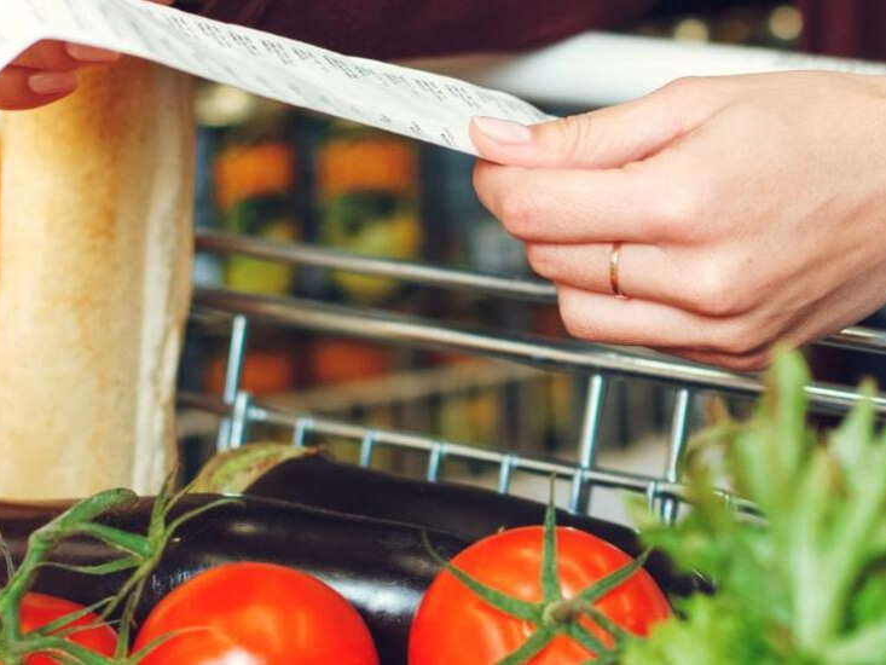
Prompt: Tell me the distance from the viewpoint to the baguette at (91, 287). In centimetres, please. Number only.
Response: 96.2

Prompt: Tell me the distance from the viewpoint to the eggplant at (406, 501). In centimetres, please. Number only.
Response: 92.8

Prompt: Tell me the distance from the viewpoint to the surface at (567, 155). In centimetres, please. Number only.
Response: 80.9

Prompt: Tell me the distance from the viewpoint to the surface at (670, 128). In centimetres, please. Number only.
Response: 80.9

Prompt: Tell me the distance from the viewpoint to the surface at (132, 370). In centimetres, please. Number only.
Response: 99.1

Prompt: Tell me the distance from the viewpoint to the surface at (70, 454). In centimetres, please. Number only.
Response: 97.4

